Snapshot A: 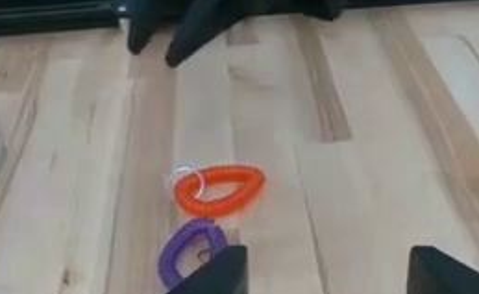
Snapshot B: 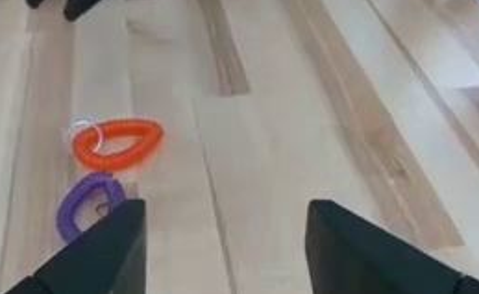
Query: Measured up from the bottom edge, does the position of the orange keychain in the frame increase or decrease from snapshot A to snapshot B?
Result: Increase.
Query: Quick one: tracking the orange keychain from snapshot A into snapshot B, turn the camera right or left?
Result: Left.
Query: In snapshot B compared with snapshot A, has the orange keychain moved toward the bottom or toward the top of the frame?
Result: Toward the top.
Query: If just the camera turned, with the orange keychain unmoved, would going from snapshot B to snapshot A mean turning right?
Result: No.
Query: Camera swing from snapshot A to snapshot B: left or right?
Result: Right.
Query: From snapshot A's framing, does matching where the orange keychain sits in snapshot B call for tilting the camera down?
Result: Yes.
